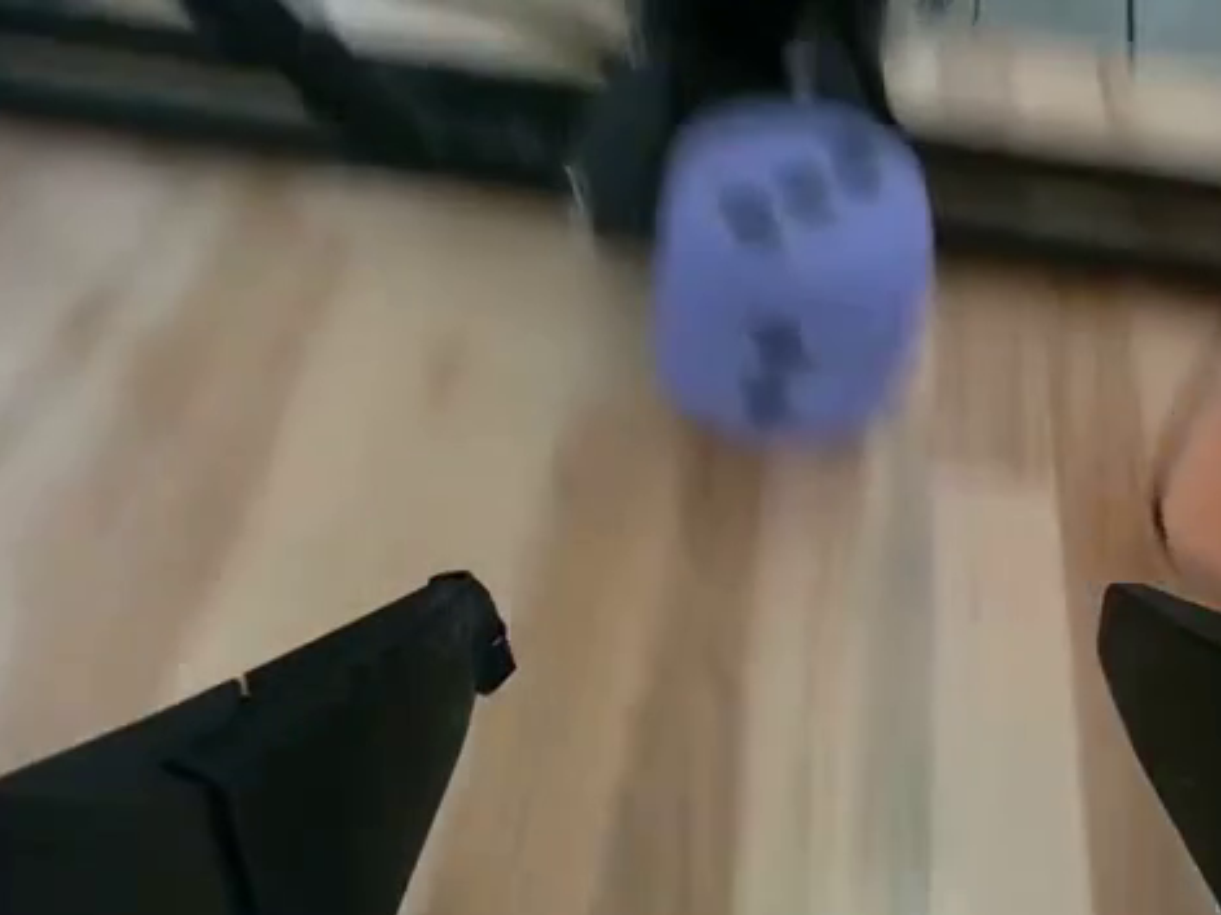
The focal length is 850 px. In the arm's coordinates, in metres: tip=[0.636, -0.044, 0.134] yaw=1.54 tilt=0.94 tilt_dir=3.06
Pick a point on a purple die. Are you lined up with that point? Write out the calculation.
Purple die: at (791, 265)
Where the gripper would land if it went straight down: (719, 827)
Gap right in the image ~ 0.016 m
Gap up in the image ~ 0.137 m
Image right, in the arm's axes = (cos(yaw), sin(yaw)) = (cos(1.54), sin(1.54)) = (0.031, 1.000)
Image up, in the arm's axes = (-sin(yaw), cos(yaw)) = (-1.000, 0.031)
Move = gap right * image right + gap up * image up = 0.016 * (0.031, 1.000) + 0.137 * (-1.000, 0.031) = (-0.137, 0.020) m
New position = tip + move = (0.636, -0.044) + (-0.137, 0.020) = (0.499, -0.024) m
Distance to move = sqrt((-0.137)**2 + 0.020**2) = 0.138 m
Lined up (within 0.02 m)? 0.138 >= 0.02, so no
